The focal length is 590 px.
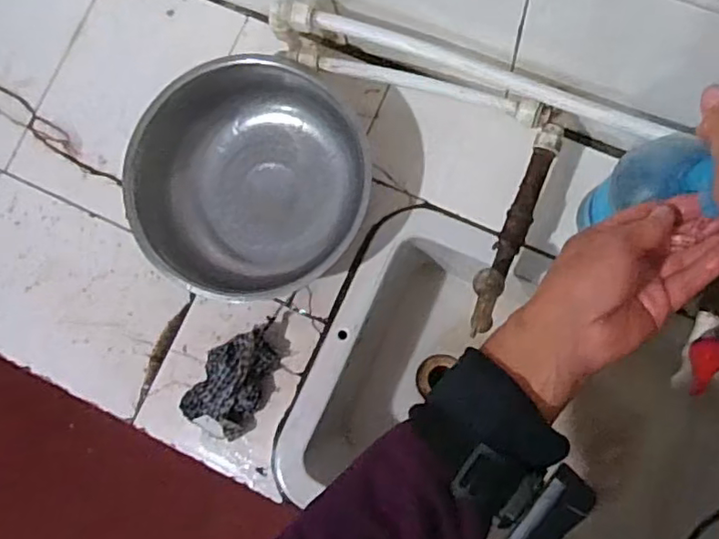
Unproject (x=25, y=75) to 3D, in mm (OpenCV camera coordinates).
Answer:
(-451, -264, 840)

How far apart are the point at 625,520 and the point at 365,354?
43.7cm

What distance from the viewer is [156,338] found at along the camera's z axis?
0.755 metres

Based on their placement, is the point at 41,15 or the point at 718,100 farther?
the point at 41,15

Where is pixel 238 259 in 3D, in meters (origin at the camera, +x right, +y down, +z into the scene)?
(-0.145, -0.012, 0.729)

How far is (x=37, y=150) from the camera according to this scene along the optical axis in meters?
0.818

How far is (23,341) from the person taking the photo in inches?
31.71

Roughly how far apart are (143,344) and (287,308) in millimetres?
188

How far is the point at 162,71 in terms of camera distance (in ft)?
2.645

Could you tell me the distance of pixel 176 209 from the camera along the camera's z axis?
0.729m

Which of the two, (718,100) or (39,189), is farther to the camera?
(39,189)

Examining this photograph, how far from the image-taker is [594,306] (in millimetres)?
373

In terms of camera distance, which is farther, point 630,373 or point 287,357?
point 630,373

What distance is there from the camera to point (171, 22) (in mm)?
801

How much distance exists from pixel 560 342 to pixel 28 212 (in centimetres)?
72.6

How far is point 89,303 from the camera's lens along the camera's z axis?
77.7 cm

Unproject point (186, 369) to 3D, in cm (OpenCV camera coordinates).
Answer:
(-20.9, 12.2, 73.9)

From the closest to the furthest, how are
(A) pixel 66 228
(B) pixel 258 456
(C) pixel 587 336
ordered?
(C) pixel 587 336, (B) pixel 258 456, (A) pixel 66 228

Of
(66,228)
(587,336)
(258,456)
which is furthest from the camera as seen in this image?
(66,228)

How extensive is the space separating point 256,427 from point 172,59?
487 millimetres

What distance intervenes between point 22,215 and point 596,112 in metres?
0.725

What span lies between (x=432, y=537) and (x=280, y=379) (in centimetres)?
38.4

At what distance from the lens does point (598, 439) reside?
84.6 centimetres
